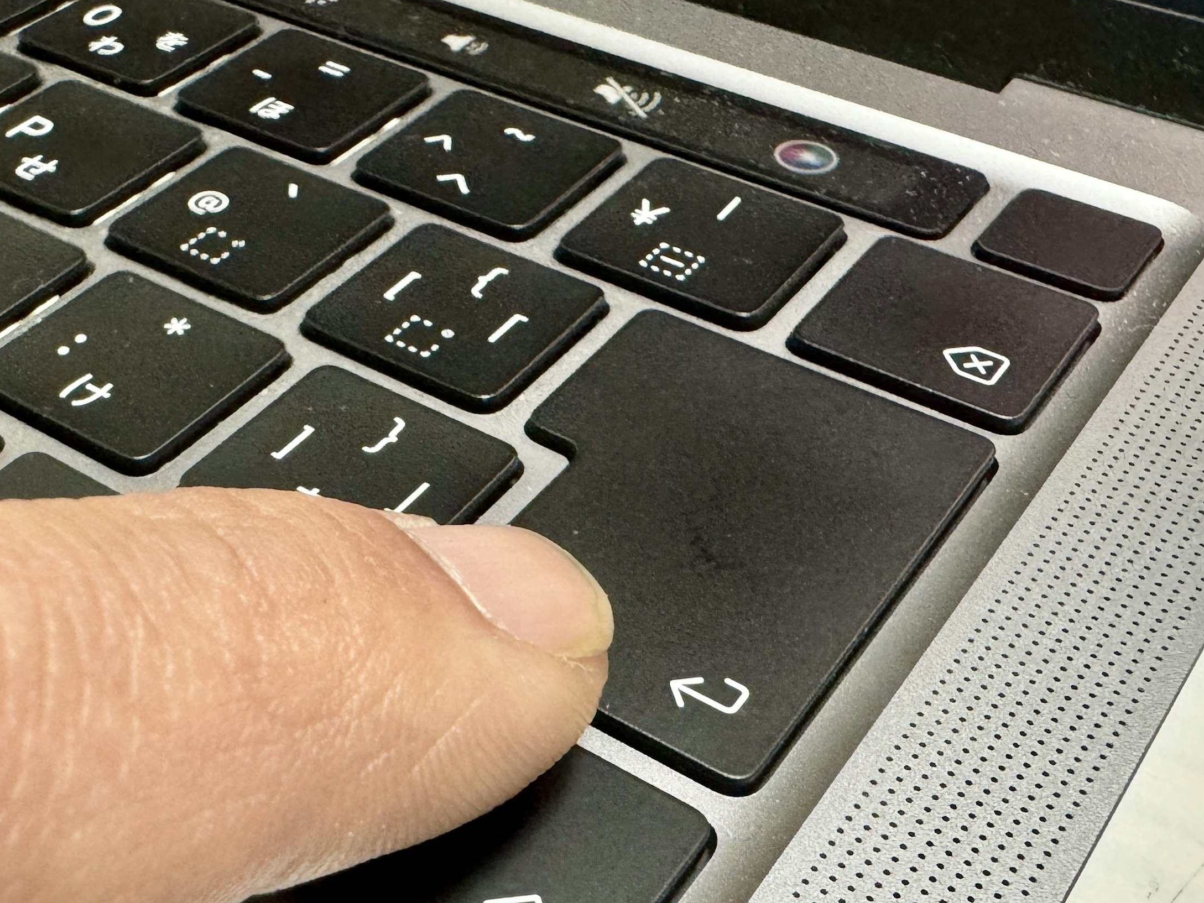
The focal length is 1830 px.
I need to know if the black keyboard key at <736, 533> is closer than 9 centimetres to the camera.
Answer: no
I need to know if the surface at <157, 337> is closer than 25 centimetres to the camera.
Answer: yes
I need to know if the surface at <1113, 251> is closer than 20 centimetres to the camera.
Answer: yes
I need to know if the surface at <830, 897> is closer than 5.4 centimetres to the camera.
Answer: no
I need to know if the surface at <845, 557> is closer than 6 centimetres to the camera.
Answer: no
